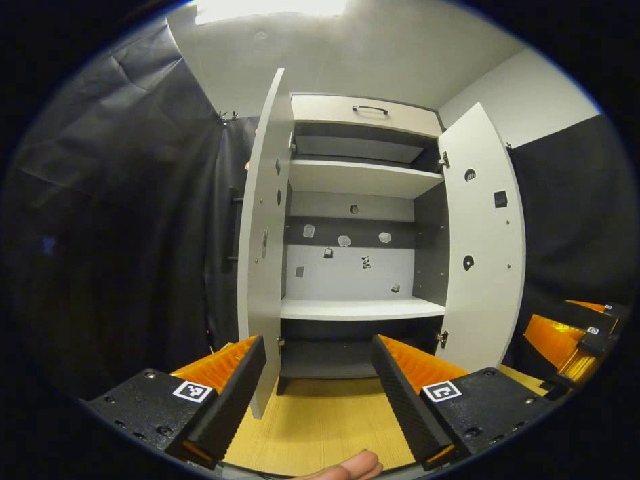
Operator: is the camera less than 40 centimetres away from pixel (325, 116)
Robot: no
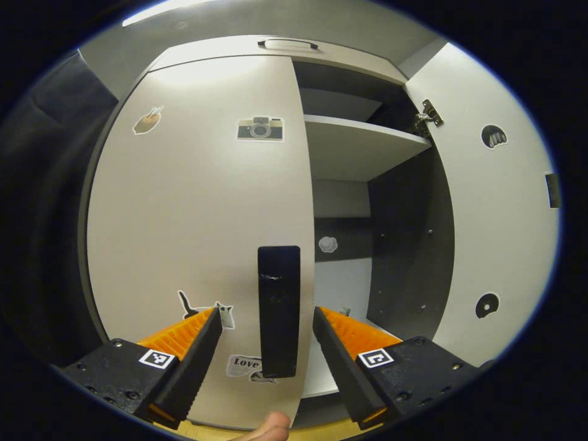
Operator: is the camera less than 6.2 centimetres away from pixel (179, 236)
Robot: no
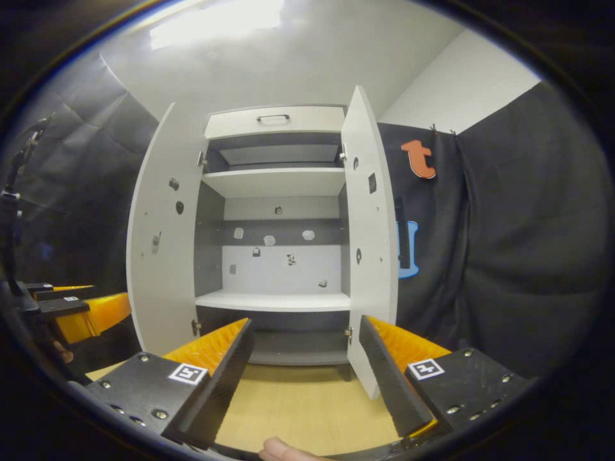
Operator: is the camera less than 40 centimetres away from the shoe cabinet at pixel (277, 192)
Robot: no
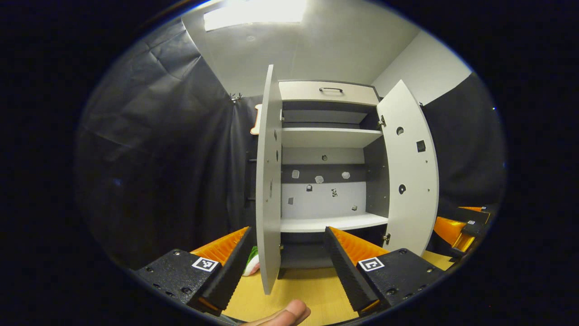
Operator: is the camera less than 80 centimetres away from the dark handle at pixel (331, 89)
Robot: yes
